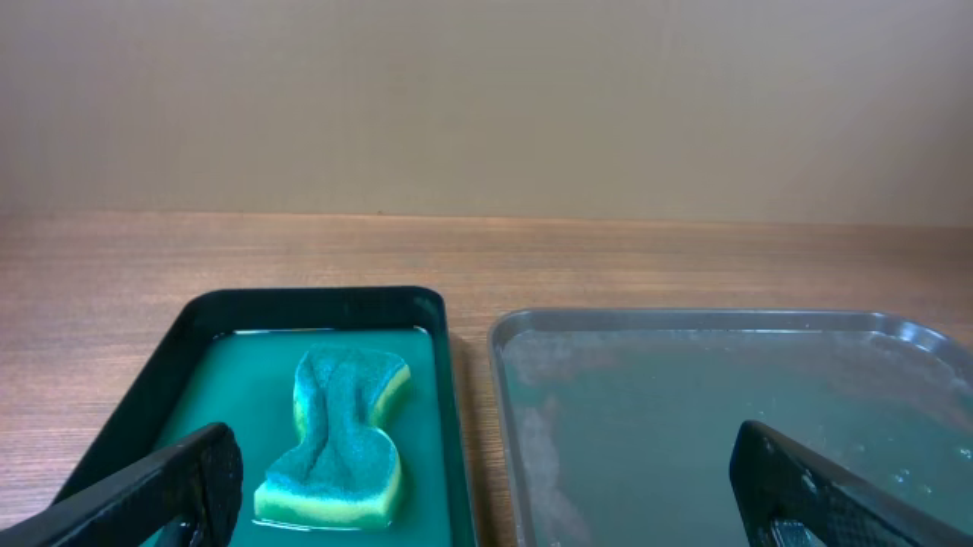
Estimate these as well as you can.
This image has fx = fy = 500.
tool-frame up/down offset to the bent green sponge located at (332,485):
130 mm down.
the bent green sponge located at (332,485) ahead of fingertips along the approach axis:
102 mm.
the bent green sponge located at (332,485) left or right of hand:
Left.
